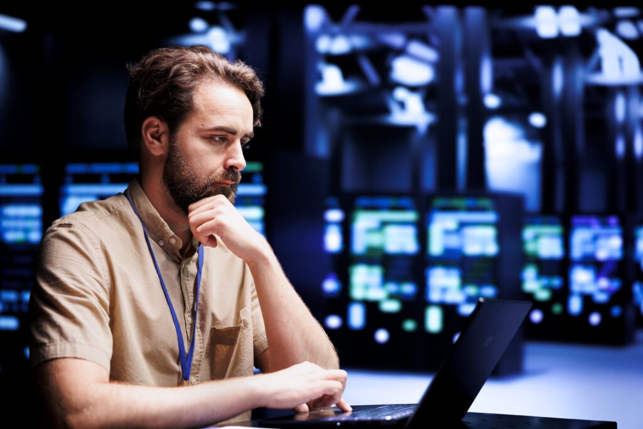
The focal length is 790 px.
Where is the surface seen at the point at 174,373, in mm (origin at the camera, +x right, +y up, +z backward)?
(-350, -378, -1891)

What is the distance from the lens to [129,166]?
5.27 m

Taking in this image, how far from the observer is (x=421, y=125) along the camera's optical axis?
71.7 feet

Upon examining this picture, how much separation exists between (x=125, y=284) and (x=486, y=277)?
6025 millimetres

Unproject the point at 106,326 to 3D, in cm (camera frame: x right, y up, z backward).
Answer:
(-47, -24, -172)

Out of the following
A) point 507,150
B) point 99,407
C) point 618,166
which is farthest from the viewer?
point 507,150

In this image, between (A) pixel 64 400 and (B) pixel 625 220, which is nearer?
(A) pixel 64 400

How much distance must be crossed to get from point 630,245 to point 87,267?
9345 mm

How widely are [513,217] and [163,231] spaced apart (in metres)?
6.17

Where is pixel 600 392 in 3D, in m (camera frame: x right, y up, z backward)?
(2.40, -1.53, -6.83)

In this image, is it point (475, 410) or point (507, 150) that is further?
point (507, 150)

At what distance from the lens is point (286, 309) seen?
2.00 metres

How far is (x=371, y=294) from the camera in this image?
786 cm

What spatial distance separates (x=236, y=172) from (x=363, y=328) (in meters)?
6.06

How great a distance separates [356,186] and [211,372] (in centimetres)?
1993

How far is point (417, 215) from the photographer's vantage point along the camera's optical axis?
768 centimetres

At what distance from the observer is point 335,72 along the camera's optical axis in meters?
16.6

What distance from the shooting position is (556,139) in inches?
536

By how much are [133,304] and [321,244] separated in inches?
158

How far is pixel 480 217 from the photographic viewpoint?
7.50 metres

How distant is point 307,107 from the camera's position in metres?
6.68

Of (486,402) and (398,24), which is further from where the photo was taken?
(398,24)

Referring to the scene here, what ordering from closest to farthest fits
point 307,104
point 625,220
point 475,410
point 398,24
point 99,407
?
point 99,407, point 475,410, point 307,104, point 625,220, point 398,24
